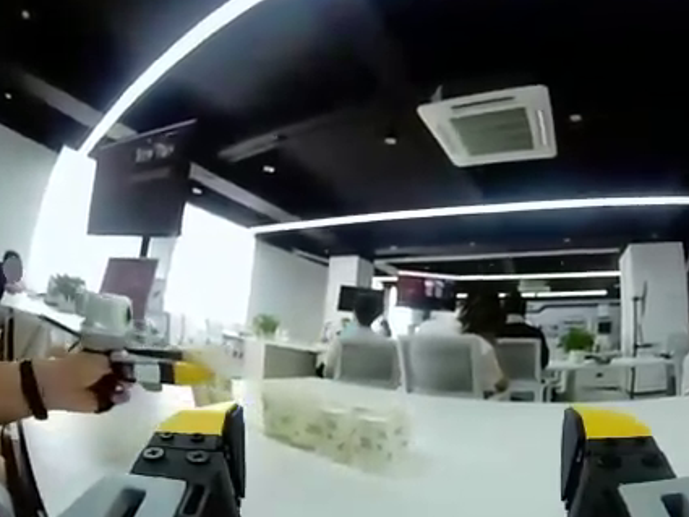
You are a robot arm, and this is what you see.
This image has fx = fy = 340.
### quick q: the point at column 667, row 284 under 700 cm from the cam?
Yes

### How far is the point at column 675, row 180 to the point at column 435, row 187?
Somewhere around 303 cm.

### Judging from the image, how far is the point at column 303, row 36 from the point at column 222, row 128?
About 172 cm.

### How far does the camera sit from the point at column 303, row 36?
The depth is 216 cm.

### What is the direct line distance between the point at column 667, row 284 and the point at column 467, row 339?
Close to 504 cm.

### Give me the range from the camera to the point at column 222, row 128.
Roughly 351 cm from the viewpoint.

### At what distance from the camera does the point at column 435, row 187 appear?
About 407 cm from the camera.

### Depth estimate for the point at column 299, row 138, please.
355 cm or so.

